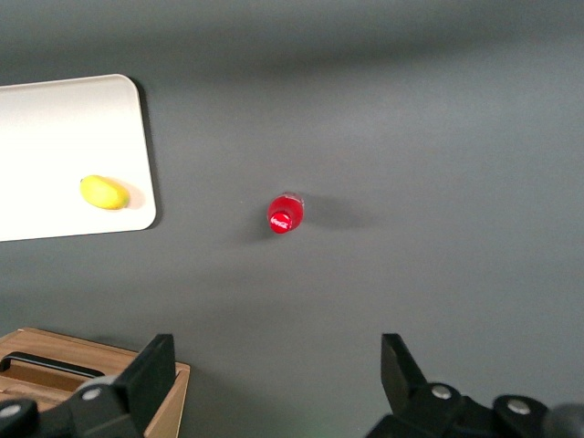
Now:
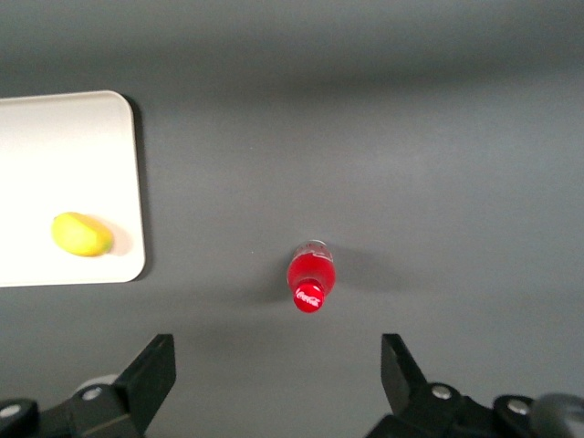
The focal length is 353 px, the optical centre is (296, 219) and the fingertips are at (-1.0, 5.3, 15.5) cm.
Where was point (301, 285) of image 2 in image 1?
[275, 214]
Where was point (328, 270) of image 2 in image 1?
[298, 207]
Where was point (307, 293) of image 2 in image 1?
[279, 219]
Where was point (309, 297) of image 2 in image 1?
[280, 222]
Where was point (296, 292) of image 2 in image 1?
[271, 219]
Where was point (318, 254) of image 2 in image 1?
[290, 197]
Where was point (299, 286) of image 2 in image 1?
[273, 215]
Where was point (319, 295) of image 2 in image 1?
[288, 221]
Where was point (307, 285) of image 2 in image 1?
[279, 214]
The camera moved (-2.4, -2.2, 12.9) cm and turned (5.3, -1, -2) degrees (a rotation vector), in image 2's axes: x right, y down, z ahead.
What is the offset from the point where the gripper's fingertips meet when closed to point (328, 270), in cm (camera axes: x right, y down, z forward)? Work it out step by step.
Match in image 1: (298, 207)
Lens distortion: small
With the camera's turn undone = (298, 207) rotated by (-5.3, 1, 2) degrees = (304, 240)
Parallax in y = 240 - 270 = -30 px
Pixels from centre = 240 - 219 = 21 px
Depth = (focal length * move down - pixels from centre * move ahead) / parallax = (353 * (-2.2) - 21 * 12.9) / (-30) = (-776.6 - 270.9) / (-30) = -1047.5 / (-30) = 34.9 cm
Right of the camera = (x - centre x) * depth / focal length = (328 - 296) * 34.9 / 353 = 3.2 cm
Down from the camera = (y - centre y) * depth / focal length = (270 - 219) * 34.9 / 353 = 5.0 cm
Offset = (right, down, depth) - fingertips = (3.2, 5.0, 34.9) - (-1.0, 5.3, 15.5) = (4.2, -0.3, 19.4) cm
If I closed now, would that point be between the fingertips? no
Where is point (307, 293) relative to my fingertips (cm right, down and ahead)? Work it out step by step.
Match in image 1: (279, 219)
Lens distortion: small
With the camera's turn undone = (279, 219) rotated by (-5.3, 1, 2) degrees = (285, 251)
Parallax in y = 251 - 293 = -42 px
Pixels from centre = 251 - 219 = 32 px
Depth = (focal length * move down - pixels from centre * move ahead) / parallax = (353 * (-2.2) - 32 * 12.9) / (-42) = (-776.6 - 412.8) / (-42) = -1189.4 / (-42) = 28.3 cm
Right of the camera = (x - centre x) * depth / focal length = (307 - 296) * 28.3 / 353 = 0.9 cm
Down from the camera = (y - centre y) * depth / focal length = (293 - 219) * 28.3 / 353 = 5.9 cm
Offset = (right, down, depth) - fingertips = (0.9, 5.9, 28.3) - (-1.0, 5.3, 15.5) = (1.9, 0.6, 12.8) cm
If I closed now, would that point be between the fingertips? no
